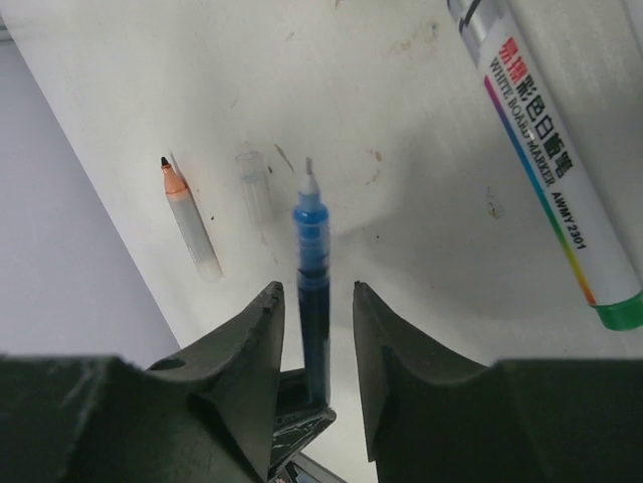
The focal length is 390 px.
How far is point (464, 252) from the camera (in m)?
0.120
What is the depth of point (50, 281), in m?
0.684
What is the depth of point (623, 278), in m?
0.081
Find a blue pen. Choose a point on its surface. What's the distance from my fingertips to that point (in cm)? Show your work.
Where the fingertips would meet: at (319, 290), depth: about 14.9 cm
Blue pen: at (311, 211), depth: about 9.3 cm
Forward = object depth - fingertip depth = 9.3 - 14.9 = -5.6 cm
Right of the fingertips: about -0.1 cm
Down from the fingertips: about -2.5 cm
Straight-line distance = sqrt(forward^2 + right^2 + down^2) = sqrt((-5.6)^2 + (-0.1)^2 + (-2.5)^2) = 6.1 cm
